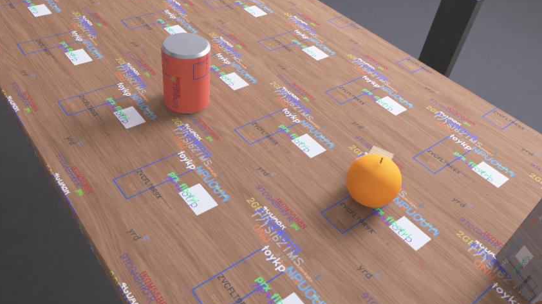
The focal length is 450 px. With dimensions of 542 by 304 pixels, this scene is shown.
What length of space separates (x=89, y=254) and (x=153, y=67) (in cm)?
67.1

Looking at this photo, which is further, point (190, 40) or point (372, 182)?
point (190, 40)

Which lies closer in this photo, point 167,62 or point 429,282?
point 429,282

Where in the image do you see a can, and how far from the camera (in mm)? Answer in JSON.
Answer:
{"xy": [186, 72], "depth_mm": 671}

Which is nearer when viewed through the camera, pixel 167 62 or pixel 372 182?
pixel 372 182

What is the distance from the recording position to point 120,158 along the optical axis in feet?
2.102

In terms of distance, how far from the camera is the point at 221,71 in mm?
830

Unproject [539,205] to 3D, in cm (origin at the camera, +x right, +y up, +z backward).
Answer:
(30.3, -6.0, -51.3)

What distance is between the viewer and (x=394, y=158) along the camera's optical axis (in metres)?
0.708

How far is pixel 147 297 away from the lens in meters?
0.493

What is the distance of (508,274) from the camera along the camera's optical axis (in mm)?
568

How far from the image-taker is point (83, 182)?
1.972ft

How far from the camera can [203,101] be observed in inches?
28.53

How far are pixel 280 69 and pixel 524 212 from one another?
0.471 m

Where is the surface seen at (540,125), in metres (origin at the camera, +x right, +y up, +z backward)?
(1.147, 0.115, -1.938)

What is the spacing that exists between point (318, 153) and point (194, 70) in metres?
0.227

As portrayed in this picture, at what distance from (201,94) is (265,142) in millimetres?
127

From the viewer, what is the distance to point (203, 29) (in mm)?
937
